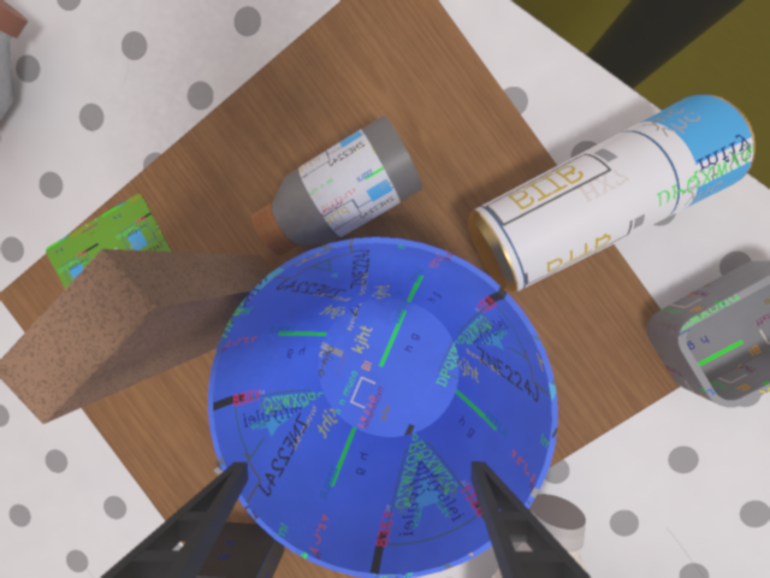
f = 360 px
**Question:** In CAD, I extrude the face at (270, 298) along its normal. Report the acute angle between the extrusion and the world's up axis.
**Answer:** 73°

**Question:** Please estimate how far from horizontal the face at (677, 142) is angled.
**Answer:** 18°

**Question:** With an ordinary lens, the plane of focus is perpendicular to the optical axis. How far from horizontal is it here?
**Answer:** 7°

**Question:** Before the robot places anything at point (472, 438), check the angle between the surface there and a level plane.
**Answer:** 62°

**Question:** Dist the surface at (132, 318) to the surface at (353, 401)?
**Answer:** 15.4 cm

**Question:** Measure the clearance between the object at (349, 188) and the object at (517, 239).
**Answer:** 3.2 cm

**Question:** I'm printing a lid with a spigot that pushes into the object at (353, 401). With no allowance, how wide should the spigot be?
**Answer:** 16.1 cm

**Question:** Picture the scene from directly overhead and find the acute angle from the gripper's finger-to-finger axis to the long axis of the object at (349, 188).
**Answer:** 29°

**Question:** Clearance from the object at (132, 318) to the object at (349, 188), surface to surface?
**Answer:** 1.6 cm

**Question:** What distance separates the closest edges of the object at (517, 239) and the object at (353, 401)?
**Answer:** 1.8 cm

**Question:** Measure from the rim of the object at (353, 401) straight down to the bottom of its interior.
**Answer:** 7.3 cm

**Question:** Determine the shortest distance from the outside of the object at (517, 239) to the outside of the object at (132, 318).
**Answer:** 12.5 cm

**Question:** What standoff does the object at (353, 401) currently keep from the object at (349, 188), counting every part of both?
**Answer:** 2.3 cm

